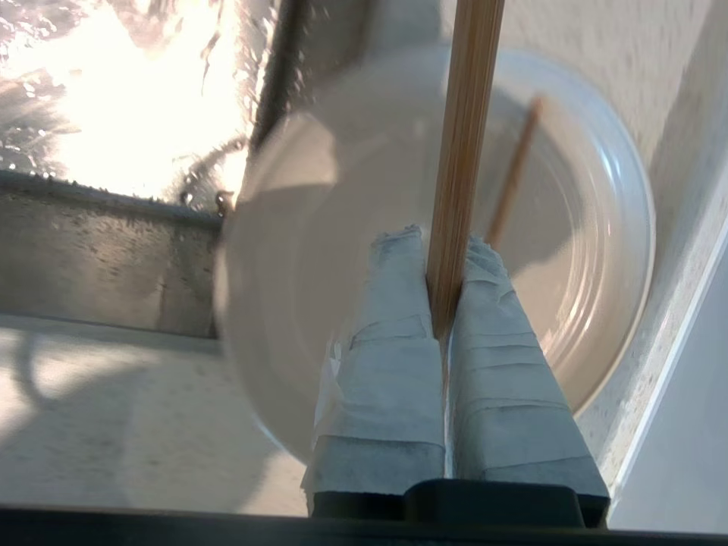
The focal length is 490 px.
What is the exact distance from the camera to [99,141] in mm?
199

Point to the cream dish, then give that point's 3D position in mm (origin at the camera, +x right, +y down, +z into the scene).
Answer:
[582, 249], at (107, -11, 234)

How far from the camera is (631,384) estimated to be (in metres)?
0.23

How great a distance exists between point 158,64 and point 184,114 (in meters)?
0.02

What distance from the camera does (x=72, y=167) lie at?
198 millimetres

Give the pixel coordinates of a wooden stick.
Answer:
(462, 151)

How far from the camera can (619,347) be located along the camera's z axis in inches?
9.07

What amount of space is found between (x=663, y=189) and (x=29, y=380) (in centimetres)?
29.6

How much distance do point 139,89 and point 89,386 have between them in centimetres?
12.1

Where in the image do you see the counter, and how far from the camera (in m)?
[51,394], 0.201 m

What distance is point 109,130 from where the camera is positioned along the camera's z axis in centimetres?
19.9

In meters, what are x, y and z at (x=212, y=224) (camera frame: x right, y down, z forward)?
(-0.064, -0.020, 0.210)

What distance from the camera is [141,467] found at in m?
0.21

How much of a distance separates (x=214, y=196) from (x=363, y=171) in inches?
2.52

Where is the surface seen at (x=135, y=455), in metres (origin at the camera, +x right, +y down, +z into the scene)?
(-0.097, 0.078, 0.212)

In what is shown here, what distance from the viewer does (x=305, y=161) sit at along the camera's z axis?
8.01 inches

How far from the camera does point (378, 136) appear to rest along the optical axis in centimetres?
21.2
